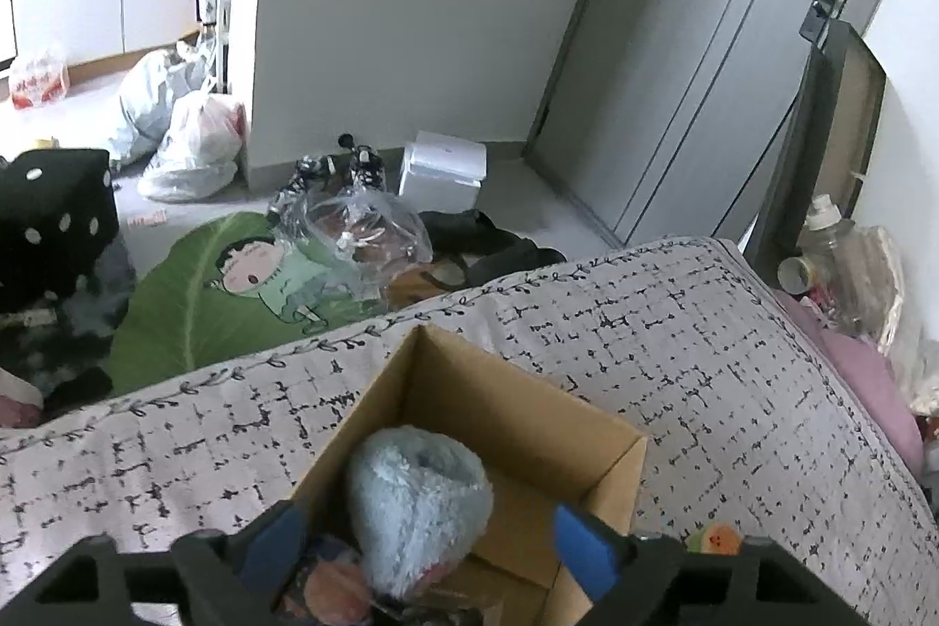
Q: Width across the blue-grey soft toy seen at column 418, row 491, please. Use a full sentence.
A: The breadth of the blue-grey soft toy seen at column 418, row 491 is about 0.073 m.
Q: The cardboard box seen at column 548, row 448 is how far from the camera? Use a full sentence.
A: Judging by eye, the cardboard box seen at column 548, row 448 is 0.311 m from the camera.
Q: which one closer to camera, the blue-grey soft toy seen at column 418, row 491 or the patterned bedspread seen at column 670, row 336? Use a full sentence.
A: Comparing the blue-grey soft toy seen at column 418, row 491 with the patterned bedspread seen at column 670, row 336, the nearer to the camera is the blue-grey soft toy.
